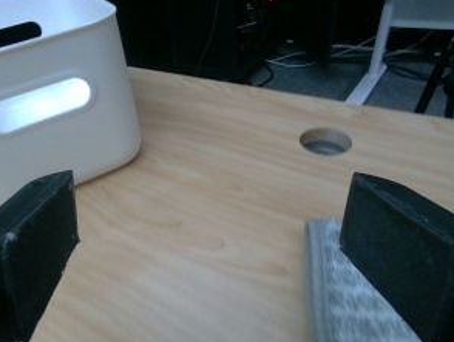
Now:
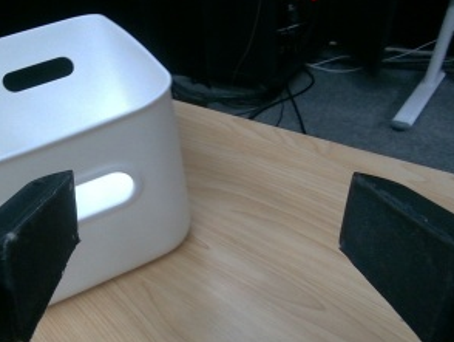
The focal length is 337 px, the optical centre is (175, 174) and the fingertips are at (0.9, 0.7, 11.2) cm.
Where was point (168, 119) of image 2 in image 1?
[113, 37]
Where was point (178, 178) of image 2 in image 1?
[126, 89]
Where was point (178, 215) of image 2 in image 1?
[130, 127]
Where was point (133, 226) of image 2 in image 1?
[91, 132]
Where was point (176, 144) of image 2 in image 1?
[122, 63]
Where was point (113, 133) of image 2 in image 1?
[70, 43]
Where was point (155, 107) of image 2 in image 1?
[101, 26]
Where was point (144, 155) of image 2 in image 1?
[95, 66]
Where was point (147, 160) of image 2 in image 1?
[98, 70]
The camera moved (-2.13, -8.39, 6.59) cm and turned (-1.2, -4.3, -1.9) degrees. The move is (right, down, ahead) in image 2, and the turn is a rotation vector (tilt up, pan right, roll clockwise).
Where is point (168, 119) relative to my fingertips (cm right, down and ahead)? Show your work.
In image 1: (113, 37)
Lens distortion: small
Without the rotation = (113, 37) rotated by (1.2, 4.3, 1.9) degrees = (143, 29)
Shift in y = 29 - 119 = -90 px
Pixels from centre = 29 - 174 = -145 px
Depth = (focal length * move down - pixels from centre * move ahead) / shift = (337 * (-8.39) - (-145) * 6.59) / (-90) = (-2827.43 - (-955.55)) / (-90) = -1871.88 / (-90) = 20.8 cm
Right of the camera = (x - centre x) * depth / focal length = (168 - 175) * 20.8 / 337 = -0.4 cm
Down from the camera = (y - centre y) * depth / focal length = (119 - 174) * 20.8 / 337 = -3.4 cm
From the fingertips = (right, down, depth) - fingertips = (-0.4, -3.4, 20.8) - (0.9, 0.7, 11.2) = (-1.3, -4.1, 9.6) cm
Between the fingers? no
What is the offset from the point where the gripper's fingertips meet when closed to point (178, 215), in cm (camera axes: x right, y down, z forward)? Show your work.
In image 1: (130, 127)
Lens distortion: small
Without the rotation = (130, 127) rotated by (1.2, 4.3, 1.9) degrees = (157, 119)
Shift in y = 119 - 215 = -96 px
Pixels from centre = 119 - 174 = -55 px
Depth = (focal length * move down - pixels from centre * move ahead) / shift = (337 * (-8.39) - (-55) * 6.59) / (-96) = (-2827.43 - (-362.45)) / (-96) = -2464.98 / (-96) = 25.7 cm
Right of the camera = (x - centre x) * depth / focal length = (178 - 175) * 25.7 / 337 = 0.2 cm
Down from the camera = (y - centre y) * depth / focal length = (215 - 174) * 25.7 / 337 = 3.1 cm
From the fingertips = (right, down, depth) - fingertips = (0.2, 3.1, 25.7) - (0.9, 0.7, 11.2) = (-0.7, 2.4, 14.5) cm
Between the fingers? no
